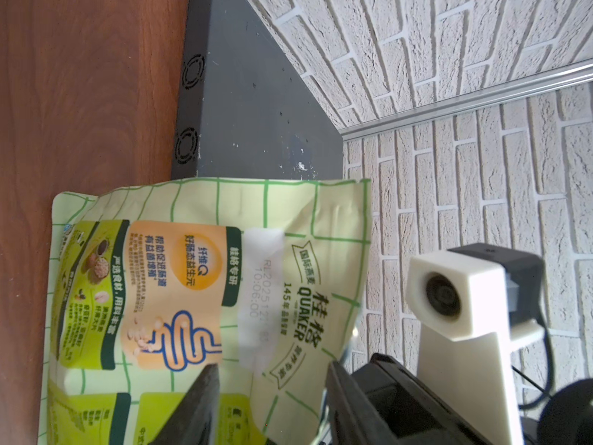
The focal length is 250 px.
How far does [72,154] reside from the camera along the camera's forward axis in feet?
0.597

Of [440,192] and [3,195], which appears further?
[440,192]

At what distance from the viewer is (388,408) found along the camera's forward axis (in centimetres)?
14.6

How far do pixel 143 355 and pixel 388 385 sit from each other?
0.446 feet

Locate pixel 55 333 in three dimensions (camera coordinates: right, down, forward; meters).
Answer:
(-0.143, 0.062, 0.133)

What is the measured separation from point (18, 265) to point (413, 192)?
747mm

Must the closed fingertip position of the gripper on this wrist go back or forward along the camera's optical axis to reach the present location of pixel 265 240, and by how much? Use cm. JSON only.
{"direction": "forward", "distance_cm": 2.3}

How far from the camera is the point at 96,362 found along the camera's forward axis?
0.387 ft

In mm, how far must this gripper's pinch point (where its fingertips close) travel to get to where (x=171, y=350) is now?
59

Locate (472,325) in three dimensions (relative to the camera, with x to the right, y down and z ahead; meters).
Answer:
(0.076, 0.042, 0.114)

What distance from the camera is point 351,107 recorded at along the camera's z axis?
67.7 centimetres

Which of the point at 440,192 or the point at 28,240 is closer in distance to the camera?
the point at 28,240

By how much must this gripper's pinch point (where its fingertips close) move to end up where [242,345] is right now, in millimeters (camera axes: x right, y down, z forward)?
(-18, 2, 22)

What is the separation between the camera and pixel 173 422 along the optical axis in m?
0.062

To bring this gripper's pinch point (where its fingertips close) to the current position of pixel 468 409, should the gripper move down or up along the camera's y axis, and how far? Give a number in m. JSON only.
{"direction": "down", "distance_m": 0.032}

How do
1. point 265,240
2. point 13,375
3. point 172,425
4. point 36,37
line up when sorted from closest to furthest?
point 172,425
point 265,240
point 13,375
point 36,37

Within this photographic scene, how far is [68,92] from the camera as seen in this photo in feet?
0.599

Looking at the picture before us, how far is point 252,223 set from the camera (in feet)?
0.384

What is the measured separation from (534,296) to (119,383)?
205 mm

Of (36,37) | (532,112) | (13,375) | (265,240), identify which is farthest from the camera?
(532,112)

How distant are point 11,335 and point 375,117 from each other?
0.785 m

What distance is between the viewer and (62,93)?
0.179 m

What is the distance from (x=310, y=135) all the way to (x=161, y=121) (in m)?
0.279

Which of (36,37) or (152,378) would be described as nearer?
(152,378)

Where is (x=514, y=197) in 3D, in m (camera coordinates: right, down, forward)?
(0.488, -0.052, 0.608)

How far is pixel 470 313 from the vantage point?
0.113 meters

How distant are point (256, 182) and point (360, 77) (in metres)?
0.554
